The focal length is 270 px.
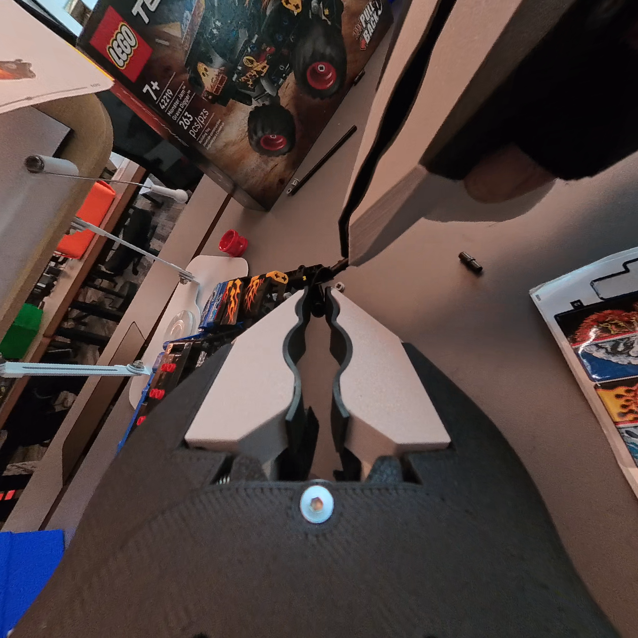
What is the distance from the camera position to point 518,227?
0.508ft

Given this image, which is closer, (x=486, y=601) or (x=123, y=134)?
(x=486, y=601)

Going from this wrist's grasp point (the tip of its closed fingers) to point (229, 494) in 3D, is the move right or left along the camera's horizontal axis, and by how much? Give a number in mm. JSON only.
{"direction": "left", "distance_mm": 17}

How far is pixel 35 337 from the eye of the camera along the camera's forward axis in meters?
1.42

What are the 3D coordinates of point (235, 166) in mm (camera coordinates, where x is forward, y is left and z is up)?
(284, 88, 162)

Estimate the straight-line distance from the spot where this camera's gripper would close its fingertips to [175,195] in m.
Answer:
0.16

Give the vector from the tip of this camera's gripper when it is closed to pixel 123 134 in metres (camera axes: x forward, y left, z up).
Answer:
(0.804, 0.698, 0.642)

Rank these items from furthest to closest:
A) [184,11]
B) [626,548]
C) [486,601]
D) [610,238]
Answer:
[184,11] > [610,238] > [626,548] > [486,601]

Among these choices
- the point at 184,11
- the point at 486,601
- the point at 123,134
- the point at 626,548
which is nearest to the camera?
the point at 486,601

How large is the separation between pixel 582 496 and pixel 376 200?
0.14 m

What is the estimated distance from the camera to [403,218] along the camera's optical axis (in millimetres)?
95

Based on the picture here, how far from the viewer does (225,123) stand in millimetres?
261

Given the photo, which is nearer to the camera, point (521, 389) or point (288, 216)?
point (521, 389)

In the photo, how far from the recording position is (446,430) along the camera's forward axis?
66 millimetres

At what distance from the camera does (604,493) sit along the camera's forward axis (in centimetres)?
10.3

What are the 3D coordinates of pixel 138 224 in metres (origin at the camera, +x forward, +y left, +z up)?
(1.891, 1.276, 0.668)

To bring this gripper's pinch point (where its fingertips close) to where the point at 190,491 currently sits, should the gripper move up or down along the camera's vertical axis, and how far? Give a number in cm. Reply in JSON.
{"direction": "down", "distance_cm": 5.0}

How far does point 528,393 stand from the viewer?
0.417ft

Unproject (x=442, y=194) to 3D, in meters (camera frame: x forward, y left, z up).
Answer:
(0.083, -0.039, 0.039)

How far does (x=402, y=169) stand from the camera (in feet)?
0.27

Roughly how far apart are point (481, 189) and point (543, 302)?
3.42 inches

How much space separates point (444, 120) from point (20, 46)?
27.5cm

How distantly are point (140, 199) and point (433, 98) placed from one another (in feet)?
15.41

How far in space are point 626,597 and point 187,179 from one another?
1.41 meters

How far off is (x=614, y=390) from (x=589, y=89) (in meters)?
0.12

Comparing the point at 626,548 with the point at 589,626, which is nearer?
the point at 589,626

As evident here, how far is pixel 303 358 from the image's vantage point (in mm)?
216
